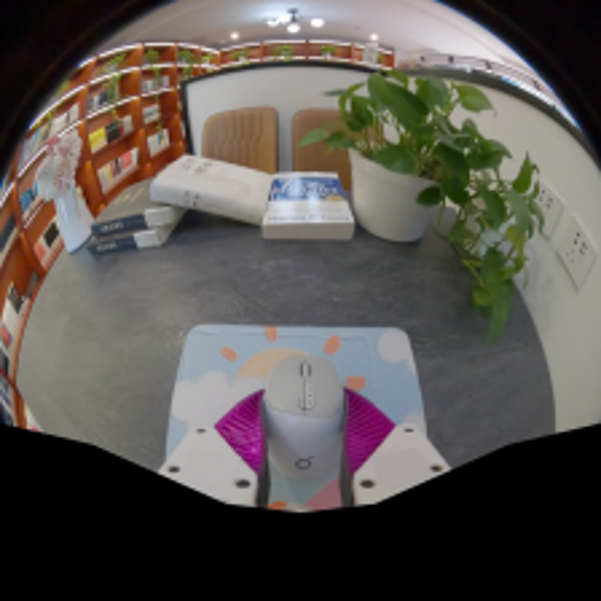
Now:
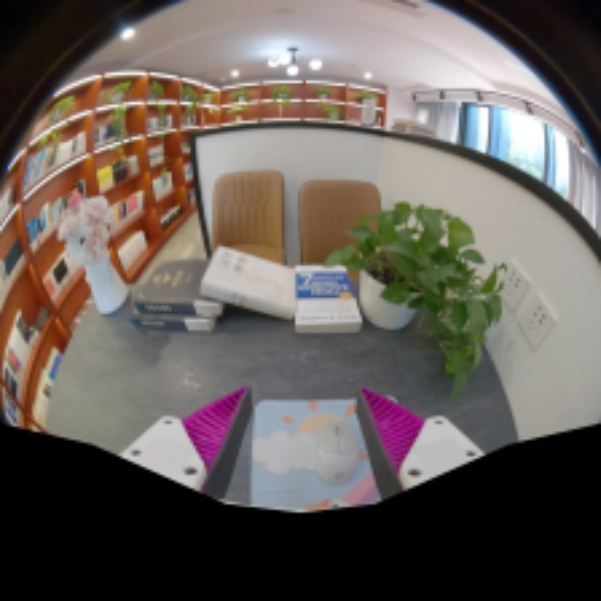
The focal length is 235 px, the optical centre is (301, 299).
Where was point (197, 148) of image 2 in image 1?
[187, 94]
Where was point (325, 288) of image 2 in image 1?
[308, 190]
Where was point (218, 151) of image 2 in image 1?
[209, 94]
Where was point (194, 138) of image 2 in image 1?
[185, 84]
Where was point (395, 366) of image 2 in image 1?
[404, 286]
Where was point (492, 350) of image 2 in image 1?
[524, 289]
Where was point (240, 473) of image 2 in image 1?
[154, 433]
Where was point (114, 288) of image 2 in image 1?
[80, 221]
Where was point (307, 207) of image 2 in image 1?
[300, 134]
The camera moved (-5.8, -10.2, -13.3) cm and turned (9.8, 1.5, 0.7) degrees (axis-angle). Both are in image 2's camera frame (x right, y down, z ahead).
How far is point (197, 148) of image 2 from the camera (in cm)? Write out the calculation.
Match in image 1: (187, 94)
Lens distortion: too large to triangulate
Depth ~ 109.4 cm
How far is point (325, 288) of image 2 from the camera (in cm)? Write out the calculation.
Match in image 1: (308, 190)
Lens distortion: too large to triangulate
Depth ~ 56.2 cm
